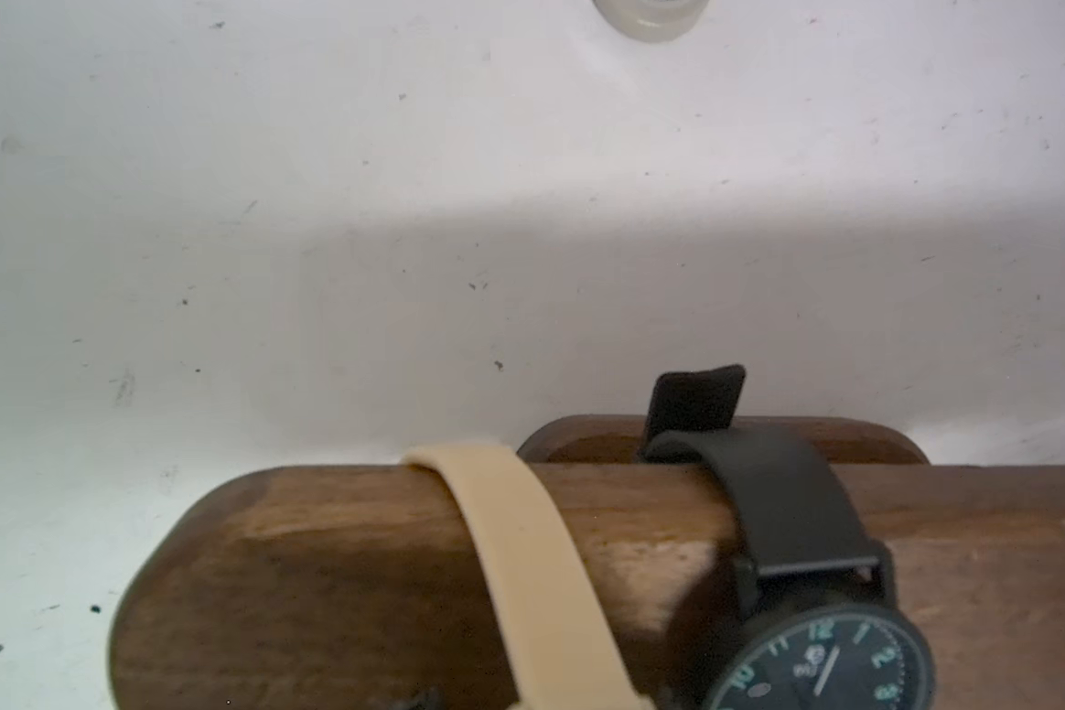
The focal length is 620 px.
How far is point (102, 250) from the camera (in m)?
0.156
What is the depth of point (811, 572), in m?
0.091
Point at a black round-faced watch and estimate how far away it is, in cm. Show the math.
Position in the image: (815, 682)
Edge pixels: (713, 632), (890, 557)
Span in pixels = sqrt((890 - 713)^2 + (632 - 557)^2) = 192 px
Actual span ≈ 2.8 cm
Distance = focal length * actual span / span in pixels = 620 * 2.8 / 192 = 9.0 cm
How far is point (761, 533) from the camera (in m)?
0.093
